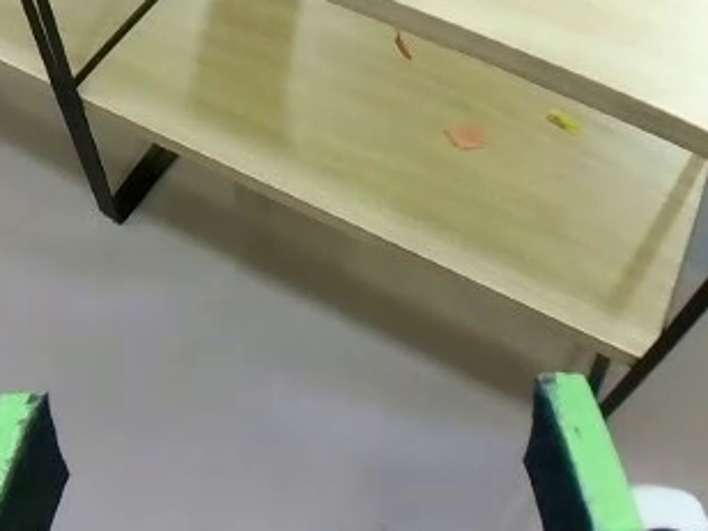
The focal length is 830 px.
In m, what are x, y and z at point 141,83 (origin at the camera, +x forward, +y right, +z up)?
(0.526, -0.140, 0.119)

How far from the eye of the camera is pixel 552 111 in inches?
20.65

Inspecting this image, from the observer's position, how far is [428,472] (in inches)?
22.56

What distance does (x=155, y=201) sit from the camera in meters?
0.669

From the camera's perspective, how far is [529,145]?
0.511 meters

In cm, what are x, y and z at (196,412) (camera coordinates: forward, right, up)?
(58.7, -11.2, -10.7)

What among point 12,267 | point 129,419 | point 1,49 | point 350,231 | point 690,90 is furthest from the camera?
point 12,267

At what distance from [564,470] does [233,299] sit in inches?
20.80

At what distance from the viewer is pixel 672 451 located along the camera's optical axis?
1.914 feet

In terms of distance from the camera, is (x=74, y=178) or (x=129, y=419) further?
(x=74, y=178)

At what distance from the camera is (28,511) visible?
11.6 cm

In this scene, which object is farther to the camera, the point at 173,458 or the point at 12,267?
the point at 12,267

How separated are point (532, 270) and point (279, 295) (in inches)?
9.03

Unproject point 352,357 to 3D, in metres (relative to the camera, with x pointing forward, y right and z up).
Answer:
(0.613, 0.000, -0.068)

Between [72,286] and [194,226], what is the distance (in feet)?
0.359

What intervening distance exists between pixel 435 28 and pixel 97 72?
0.967ft

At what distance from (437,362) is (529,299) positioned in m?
0.166

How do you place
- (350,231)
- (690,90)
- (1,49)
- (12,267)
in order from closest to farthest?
(690,90)
(350,231)
(1,49)
(12,267)

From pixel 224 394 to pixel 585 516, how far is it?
0.507 meters

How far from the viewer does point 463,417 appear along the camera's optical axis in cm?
59.4

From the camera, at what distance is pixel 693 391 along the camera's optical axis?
0.605 metres

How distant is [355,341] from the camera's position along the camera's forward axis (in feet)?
2.032

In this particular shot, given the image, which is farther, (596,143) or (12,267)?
(12,267)
